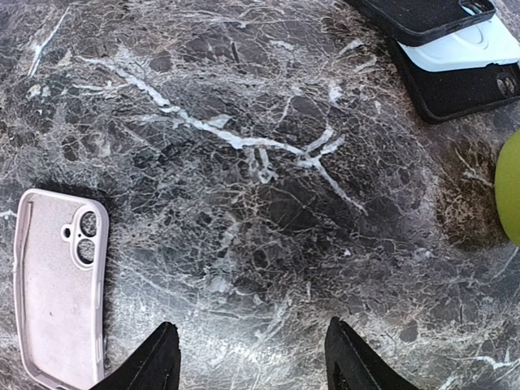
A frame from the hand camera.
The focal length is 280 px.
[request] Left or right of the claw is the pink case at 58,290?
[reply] Left
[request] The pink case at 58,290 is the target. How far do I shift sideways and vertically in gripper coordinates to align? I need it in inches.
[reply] Left by 5.2 inches and down by 1.4 inches
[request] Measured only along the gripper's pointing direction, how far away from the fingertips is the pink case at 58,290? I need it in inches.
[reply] About 1.8 inches
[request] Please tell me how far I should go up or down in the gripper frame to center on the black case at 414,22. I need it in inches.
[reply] Up by 5.2 inches
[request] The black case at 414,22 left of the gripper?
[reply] No
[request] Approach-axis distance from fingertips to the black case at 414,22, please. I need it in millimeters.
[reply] About 112 millimeters
